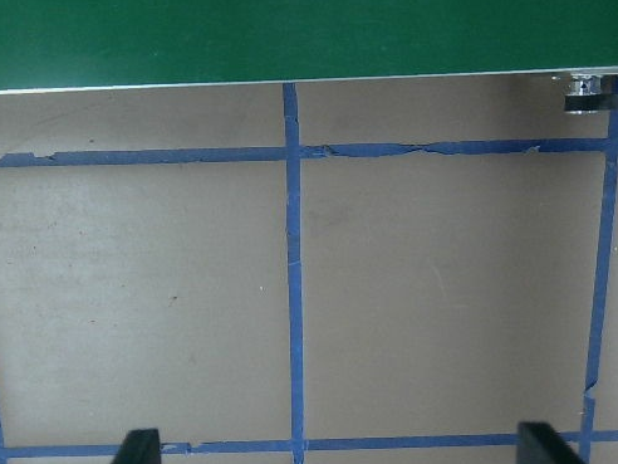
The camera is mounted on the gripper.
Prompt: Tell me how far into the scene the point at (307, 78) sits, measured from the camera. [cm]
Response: 35

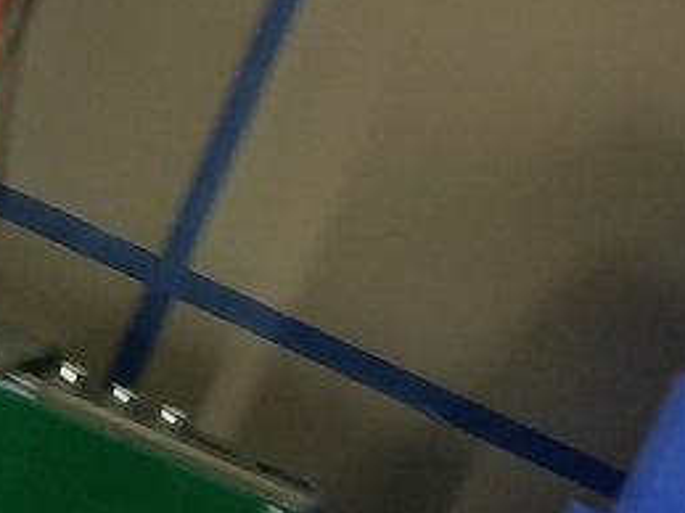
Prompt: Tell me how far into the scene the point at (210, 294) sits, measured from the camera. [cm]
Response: 39

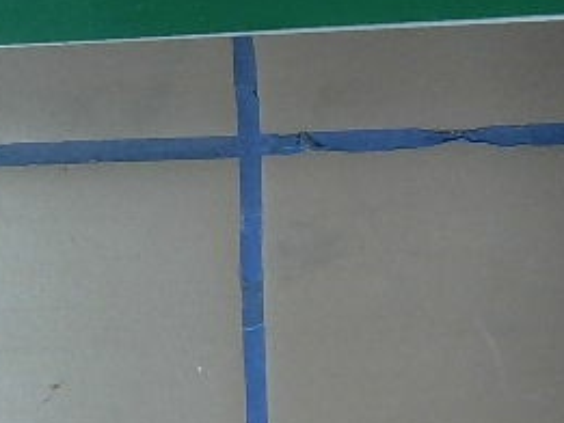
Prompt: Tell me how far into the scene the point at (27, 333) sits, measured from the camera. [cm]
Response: 46

